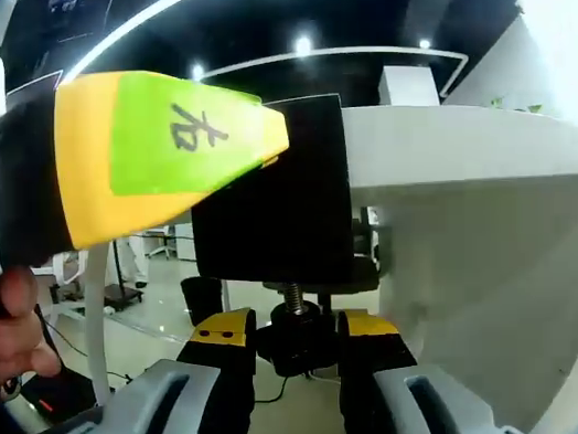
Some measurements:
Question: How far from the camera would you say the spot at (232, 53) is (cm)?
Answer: 263.9 cm, roughly.

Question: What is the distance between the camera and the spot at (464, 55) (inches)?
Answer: Depth: 80.6 in.

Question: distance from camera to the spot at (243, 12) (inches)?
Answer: Somewhere near 75.2 in.

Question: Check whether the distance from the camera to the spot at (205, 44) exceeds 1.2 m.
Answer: Yes.

